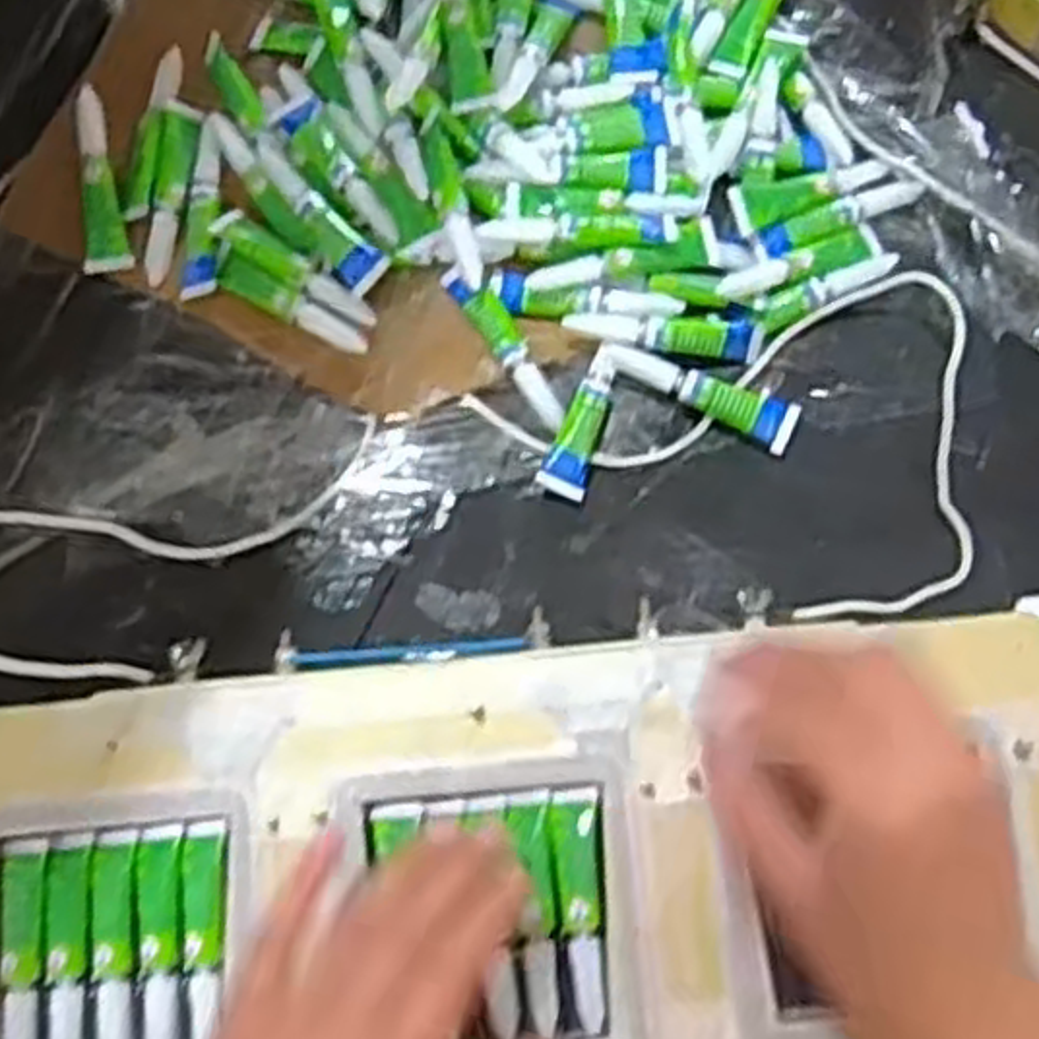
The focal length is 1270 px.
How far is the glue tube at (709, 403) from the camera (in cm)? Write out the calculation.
Opposite edges: (598, 349), (794, 433)
Actual size ≈ 8.9 cm
Size in the image = √((794 - 598)² + (433 - 349)²) = 213 px
Depth = focal length × actual size / size in the image = 1270 × 8.9 / 213 = 53.1 cm
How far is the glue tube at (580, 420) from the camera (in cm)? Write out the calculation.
Opposite edges: (605, 363), (555, 498)
Actual size ≈ 6.0 cm
Size in the image = √((605 - 555)² + (498 - 363)²) = 144 px
Depth = focal length × actual size / size in the image = 1270 × 6.0 / 144 = 52.9 cm
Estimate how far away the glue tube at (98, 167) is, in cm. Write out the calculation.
Opposite edges: (90, 84), (102, 275)
Actual size ≈ 8.4 cm
Size in the image = √((102 - 90)² + (275 - 84)²) = 191 px
Depth = focal length × actual size / size in the image = 1270 × 8.4 / 191 = 55.9 cm
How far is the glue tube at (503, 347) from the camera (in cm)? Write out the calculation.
Opposite edges: (446, 272), (557, 435)
Actual size ≈ 8.3 cm
Size in the image = √((557 - 446)² + (435 - 272)²) = 197 px
Depth = focal length × actual size / size in the image = 1270 × 8.3 / 197 = 53.5 cm
